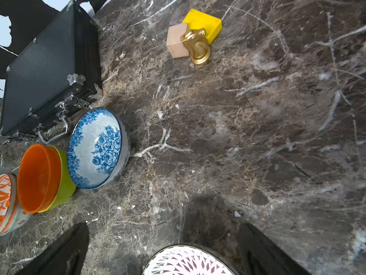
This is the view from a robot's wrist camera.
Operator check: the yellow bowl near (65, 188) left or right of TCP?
The answer is left.
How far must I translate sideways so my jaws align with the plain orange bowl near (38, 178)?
My estimate is 24.0 cm left.
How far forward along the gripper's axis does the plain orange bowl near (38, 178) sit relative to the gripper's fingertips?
Around 17.3 cm forward.
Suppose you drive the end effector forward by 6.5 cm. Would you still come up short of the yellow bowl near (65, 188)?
Yes.
